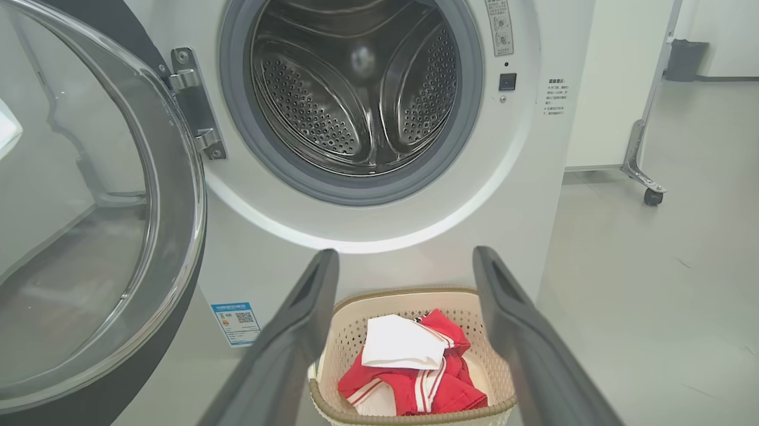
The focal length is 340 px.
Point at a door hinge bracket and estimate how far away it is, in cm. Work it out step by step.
Location: (186, 80)
Edge pixels: (175, 48), (210, 159)
Size in pixels = sqrt((210 - 175)^2 + (159 - 48)^2) = 116 px
Physical size: about 14.1 cm
Distance from the camera = focal length * physical size / size in pixels = 340 * 14.1 / 116 = 41.3 cm
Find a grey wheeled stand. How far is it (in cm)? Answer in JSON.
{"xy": [632, 166], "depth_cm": 116.7}
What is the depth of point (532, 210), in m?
0.547
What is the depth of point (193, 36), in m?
0.400
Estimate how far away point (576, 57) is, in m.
0.427
